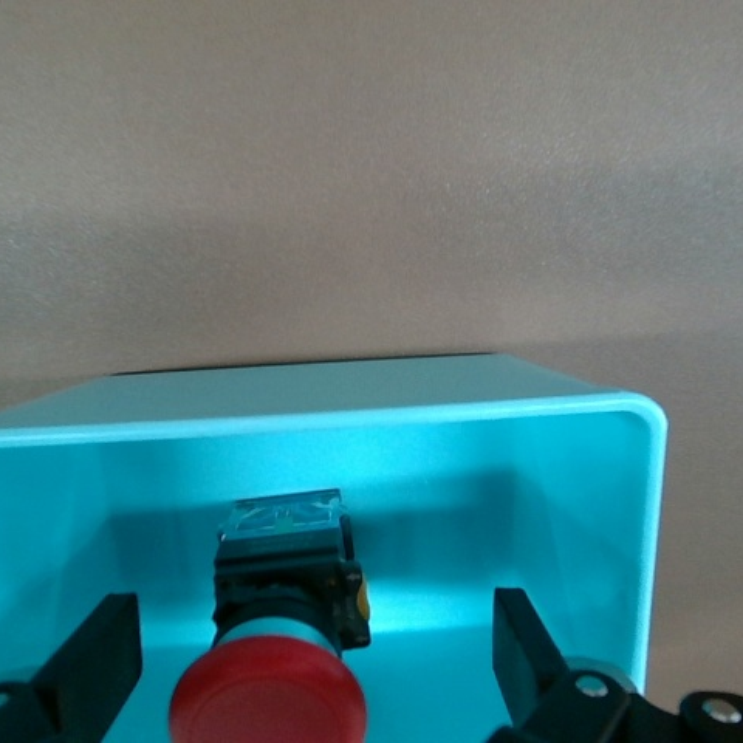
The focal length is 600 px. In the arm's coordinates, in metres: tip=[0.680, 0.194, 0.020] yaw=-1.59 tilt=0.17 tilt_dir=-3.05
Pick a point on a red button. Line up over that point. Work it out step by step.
Red button: pixel (270, 705)
Spot straight below the gripper: (323, 548)
Gap right in the image ≈ -0.006 m
Gap up in the image ≈ 0.018 m (measured parallel to the ground, though from here the point appears below the landing spot)
Image right, in the arm's axes = (cos(yaw), sin(yaw)) = (cos(-1.59), sin(-1.59)) = (-0.019, -1.000)
Image up, in the arm's axes = (-sin(yaw), cos(yaw)) = (1.000, -0.019)
Move = gap right · image right + gap up · image up = -0.006 · (-0.019, -1.000) + 0.018 · (1.000, -0.019) = (0.018, 0.006) m
Goal = tip + move = (0.680, 0.194) + (0.018, 0.006) = (0.698, 0.200) m
Distance to move = √(0.018² + 0.006²) = 0.019 m
Lined up already (within 0.02 m)? 0.019 < 0.02, so yes
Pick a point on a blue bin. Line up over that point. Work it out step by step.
Blue bin: pixel (601, 465)
Spot straight below the gripper: (323, 548)
Gap right in the image ≈ 0.064 m
Gap up in the image ≈ 0.050 m
Image right, in the arm's axes = (cos(yaw), sin(yaw)) = (cos(-1.59), sin(-1.59)) = (-0.019, -1.000)
Image up, in the arm's axes = (-sin(yaw), cos(yaw)) = (1.000, -0.019)
Move = gap right · image right + gap up · image up = 0.064 · (-0.019, -1.000) + 0.050 · (1.000, -0.019) = (0.049, -0.065) m
Goal = tip + move = (0.680, 0.194) + (0.049, -0.065) = (0.729, 0.129) m
Distance to move = √(0.049² + (-0.065)²) = 0.081 m
Lined up already (within 0.02 m)? 0.081 ≥ 0.02, so no
